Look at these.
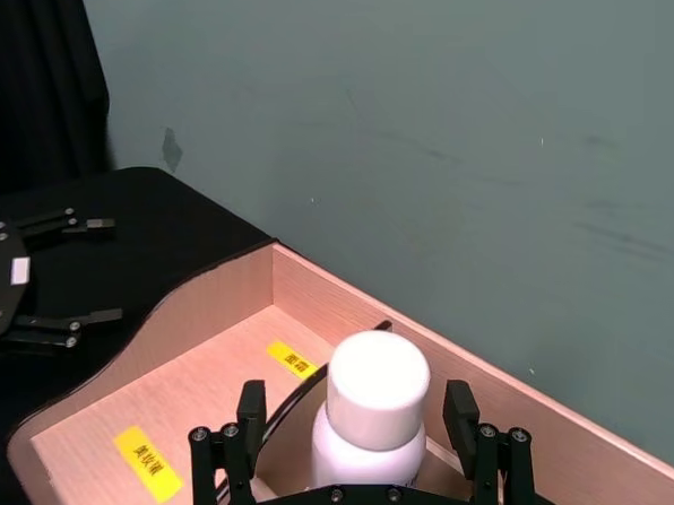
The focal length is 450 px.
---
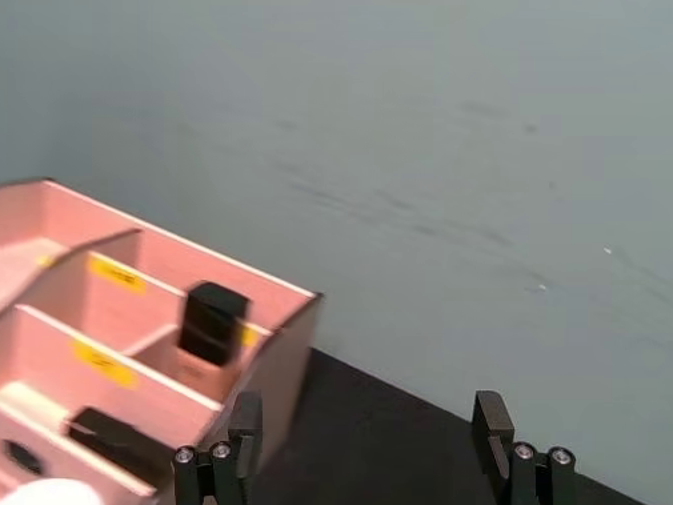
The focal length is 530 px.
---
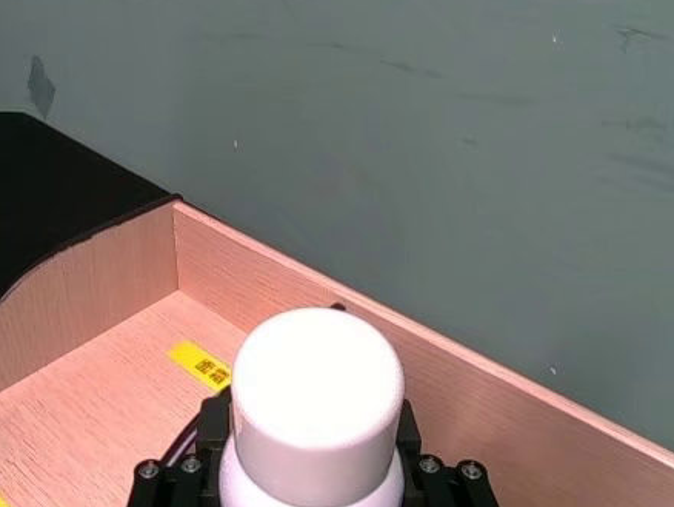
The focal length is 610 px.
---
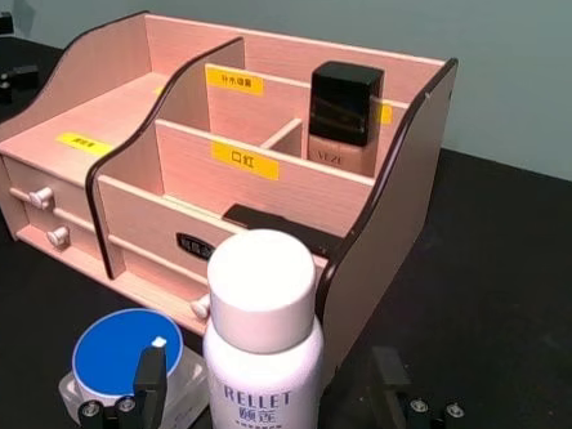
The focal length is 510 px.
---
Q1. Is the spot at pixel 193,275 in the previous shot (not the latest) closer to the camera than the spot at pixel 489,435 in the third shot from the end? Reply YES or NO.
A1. NO

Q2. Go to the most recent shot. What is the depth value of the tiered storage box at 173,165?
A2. 34.9 centimetres

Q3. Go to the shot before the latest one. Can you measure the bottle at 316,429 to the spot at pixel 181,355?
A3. 18.7 centimetres

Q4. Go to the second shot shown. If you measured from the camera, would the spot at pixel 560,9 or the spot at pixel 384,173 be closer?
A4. the spot at pixel 560,9

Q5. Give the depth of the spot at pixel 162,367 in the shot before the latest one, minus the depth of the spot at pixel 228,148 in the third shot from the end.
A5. -29.2 centimetres

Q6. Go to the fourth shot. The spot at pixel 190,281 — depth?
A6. 31.4 centimetres

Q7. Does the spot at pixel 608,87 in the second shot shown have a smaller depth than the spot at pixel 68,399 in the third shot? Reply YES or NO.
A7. NO

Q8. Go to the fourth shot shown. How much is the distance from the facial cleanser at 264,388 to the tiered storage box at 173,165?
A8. 21.7 centimetres

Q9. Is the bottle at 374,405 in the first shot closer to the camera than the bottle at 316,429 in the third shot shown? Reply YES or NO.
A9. NO

